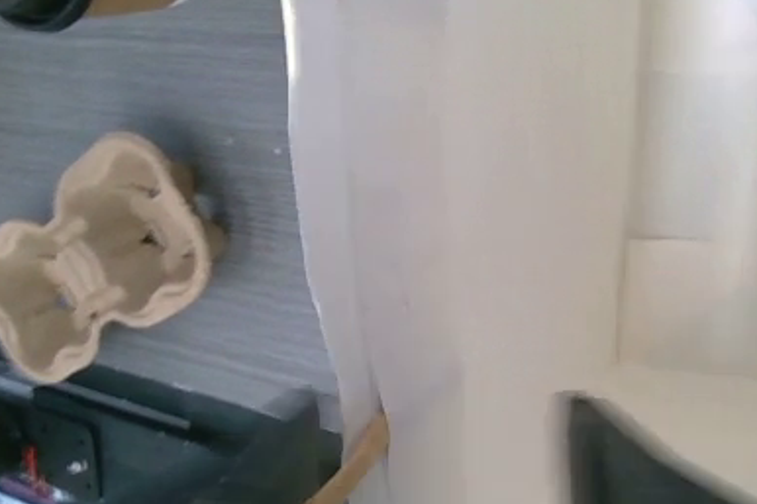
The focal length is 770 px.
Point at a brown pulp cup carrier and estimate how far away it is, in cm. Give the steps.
Pixel: (122, 253)
Edges: (54, 201), (143, 325)
Size in the image = √((143 − 54)² + (325 − 201)²) = 153 px
True size ≈ 9.3 cm
Depth = focal length × true size / size in the image = 770 × 9.3 / 153 = 46.8 cm
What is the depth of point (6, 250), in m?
0.498
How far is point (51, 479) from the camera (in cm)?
61.9
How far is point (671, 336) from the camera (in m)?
0.309
